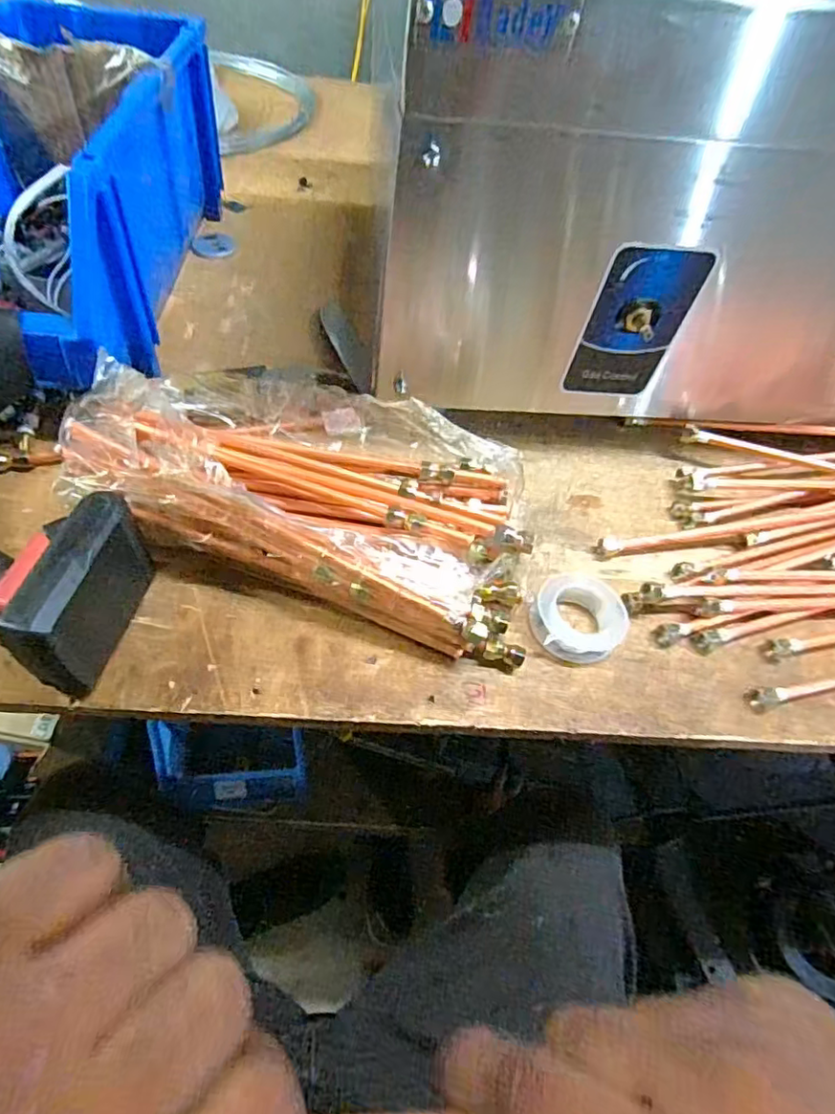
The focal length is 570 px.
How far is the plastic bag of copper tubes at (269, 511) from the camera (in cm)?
39.5
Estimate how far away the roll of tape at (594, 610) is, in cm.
39.4
